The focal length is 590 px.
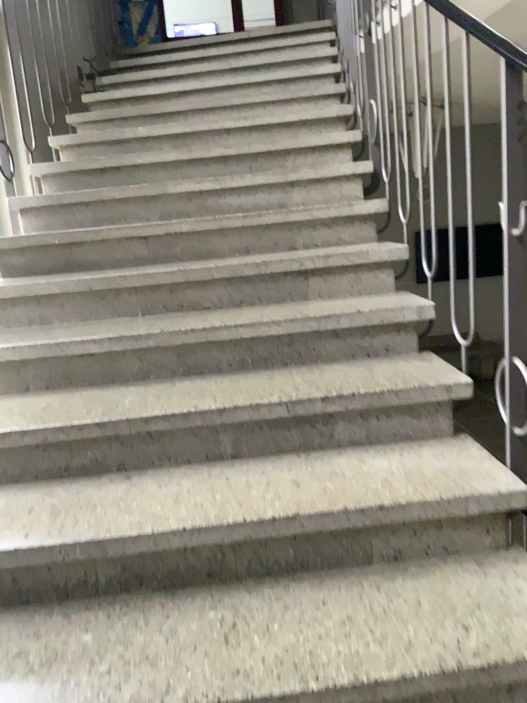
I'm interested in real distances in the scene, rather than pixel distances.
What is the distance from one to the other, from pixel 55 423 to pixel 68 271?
2.96ft

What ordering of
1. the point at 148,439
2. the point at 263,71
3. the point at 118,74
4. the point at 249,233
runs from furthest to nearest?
the point at 118,74, the point at 263,71, the point at 249,233, the point at 148,439

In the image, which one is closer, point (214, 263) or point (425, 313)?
point (425, 313)

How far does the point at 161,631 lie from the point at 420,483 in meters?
0.65

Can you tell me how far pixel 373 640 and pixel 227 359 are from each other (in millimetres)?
936

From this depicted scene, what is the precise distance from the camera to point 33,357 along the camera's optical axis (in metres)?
1.81

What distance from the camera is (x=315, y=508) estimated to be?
1282 mm

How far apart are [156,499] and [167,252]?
1157mm

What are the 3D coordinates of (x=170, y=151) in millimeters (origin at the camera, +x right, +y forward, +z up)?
(-473, 3006, 989)

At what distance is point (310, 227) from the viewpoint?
7.70 ft

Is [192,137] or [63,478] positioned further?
[192,137]

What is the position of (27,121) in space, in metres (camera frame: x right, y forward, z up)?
(-1.10, 2.75, 1.05)

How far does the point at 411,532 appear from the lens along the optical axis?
1296mm

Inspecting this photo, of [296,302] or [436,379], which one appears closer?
[436,379]

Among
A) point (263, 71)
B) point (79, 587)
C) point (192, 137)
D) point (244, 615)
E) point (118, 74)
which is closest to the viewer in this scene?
point (244, 615)

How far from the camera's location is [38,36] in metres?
3.00

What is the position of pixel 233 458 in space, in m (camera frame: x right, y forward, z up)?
(-0.08, 1.57, -0.31)

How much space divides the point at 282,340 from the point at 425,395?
489 millimetres

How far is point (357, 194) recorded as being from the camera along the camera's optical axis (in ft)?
8.43

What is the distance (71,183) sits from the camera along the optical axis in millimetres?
2863

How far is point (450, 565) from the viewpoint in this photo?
129cm

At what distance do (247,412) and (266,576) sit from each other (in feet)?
1.35

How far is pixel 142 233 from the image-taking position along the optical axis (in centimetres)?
237
